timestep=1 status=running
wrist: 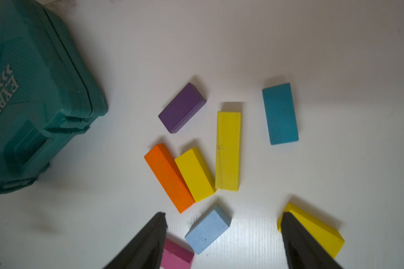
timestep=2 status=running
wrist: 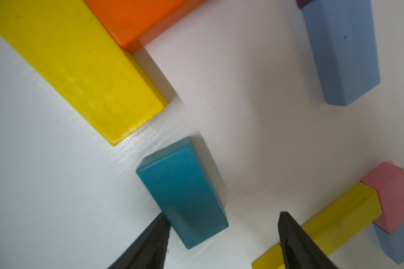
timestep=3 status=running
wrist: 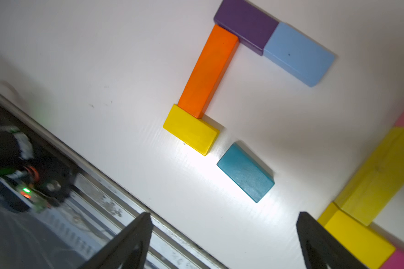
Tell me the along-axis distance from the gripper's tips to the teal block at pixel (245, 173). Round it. 7 cm
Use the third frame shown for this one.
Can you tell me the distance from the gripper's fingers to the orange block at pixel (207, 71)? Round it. 14 cm
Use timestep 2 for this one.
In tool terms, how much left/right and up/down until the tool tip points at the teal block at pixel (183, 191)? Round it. 2 cm left, 2 cm up
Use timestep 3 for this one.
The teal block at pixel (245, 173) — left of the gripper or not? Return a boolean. false
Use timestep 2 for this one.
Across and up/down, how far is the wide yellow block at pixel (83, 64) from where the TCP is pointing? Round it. 6 cm left, 8 cm up
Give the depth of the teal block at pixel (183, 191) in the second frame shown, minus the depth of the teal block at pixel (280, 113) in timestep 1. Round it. -8 cm
